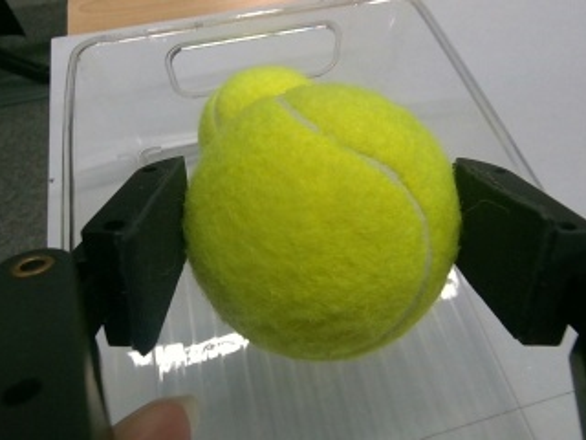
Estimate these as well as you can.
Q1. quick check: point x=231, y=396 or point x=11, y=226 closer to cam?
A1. Point x=231, y=396 is nearer the lens.

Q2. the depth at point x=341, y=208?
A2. Point x=341, y=208 sits about 80 millimeters away.

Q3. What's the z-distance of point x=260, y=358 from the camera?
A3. 178 millimeters, roughly.

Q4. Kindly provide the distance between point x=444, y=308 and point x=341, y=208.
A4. 129 millimeters or so.

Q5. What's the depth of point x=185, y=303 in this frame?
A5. Its depth is about 193 millimeters.

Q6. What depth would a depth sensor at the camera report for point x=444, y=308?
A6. Close to 185 millimeters.

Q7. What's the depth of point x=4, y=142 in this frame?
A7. Around 1060 millimeters.

